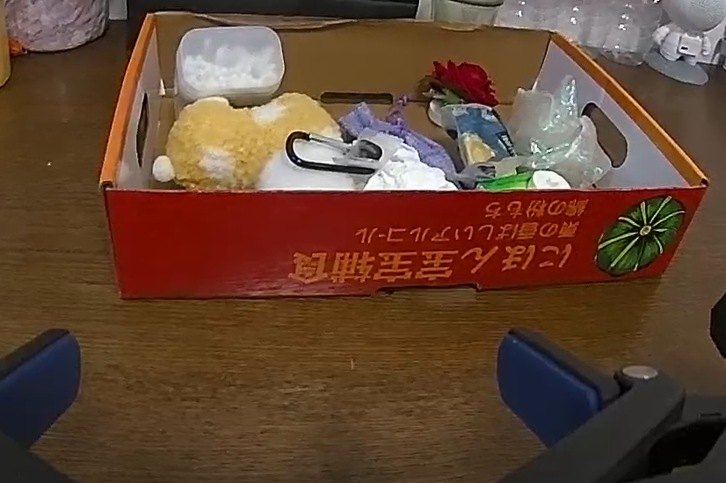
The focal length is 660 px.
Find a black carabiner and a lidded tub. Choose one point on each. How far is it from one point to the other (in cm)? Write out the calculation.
Black carabiner: pixel (321, 152), depth ≈ 36.1 cm
Lidded tub: pixel (230, 64), depth ≈ 40.6 cm
Offset across the image ≈ 7.8 cm
Depth offset = 40.6 - 36.1 = 4.5 cm
Straight-line distance = √(offset across the image² + depth offset²) = √(7.8² + 4.5²) = 9.0 cm
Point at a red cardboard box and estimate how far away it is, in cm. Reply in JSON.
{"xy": [382, 240], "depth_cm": 31.5}
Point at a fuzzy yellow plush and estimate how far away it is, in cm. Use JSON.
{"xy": [233, 134], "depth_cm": 37.6}
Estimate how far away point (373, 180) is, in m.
0.358
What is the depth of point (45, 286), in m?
0.333
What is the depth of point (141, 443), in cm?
25.9
